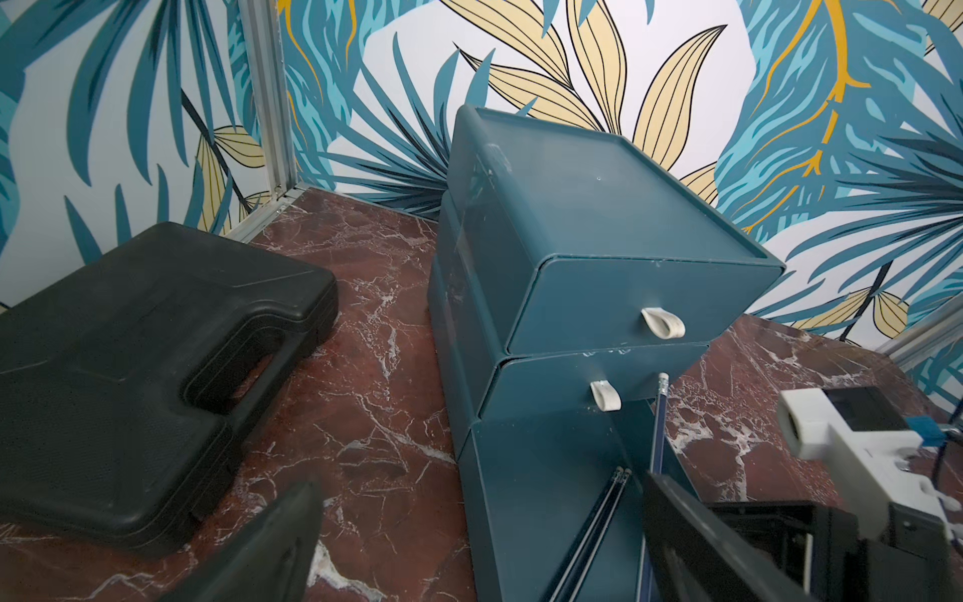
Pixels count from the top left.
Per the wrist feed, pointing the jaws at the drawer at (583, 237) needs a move up.
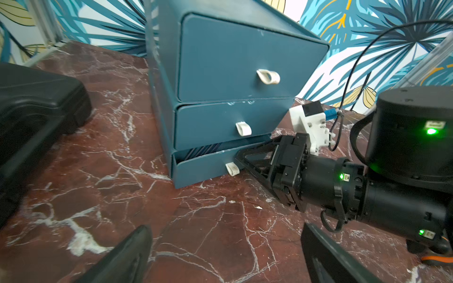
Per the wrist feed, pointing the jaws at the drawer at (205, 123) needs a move up.
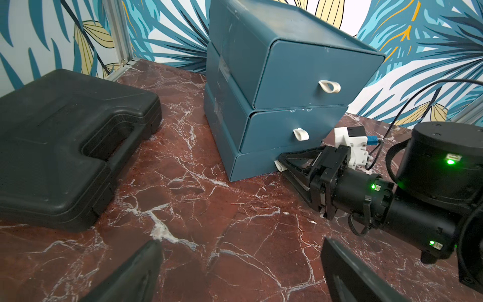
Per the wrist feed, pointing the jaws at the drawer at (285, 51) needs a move up.
